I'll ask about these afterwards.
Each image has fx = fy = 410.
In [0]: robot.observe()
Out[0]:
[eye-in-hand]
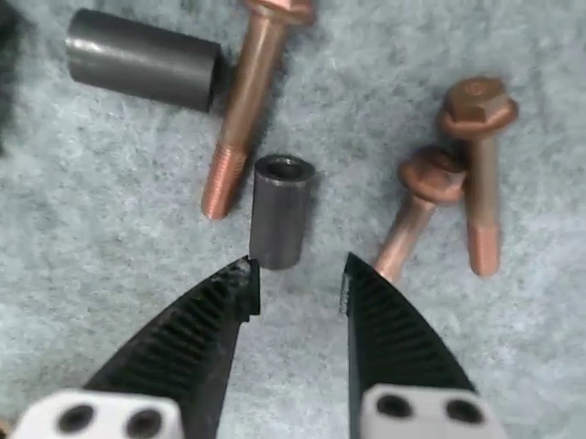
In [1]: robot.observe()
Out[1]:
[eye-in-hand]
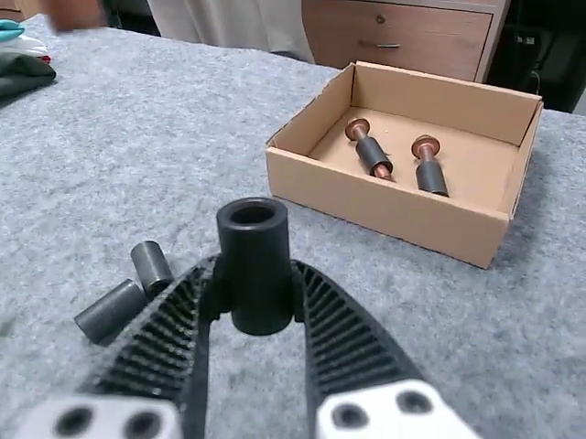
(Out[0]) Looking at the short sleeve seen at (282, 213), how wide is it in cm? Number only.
2.0
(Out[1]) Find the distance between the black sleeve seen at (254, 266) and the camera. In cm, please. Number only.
11.6
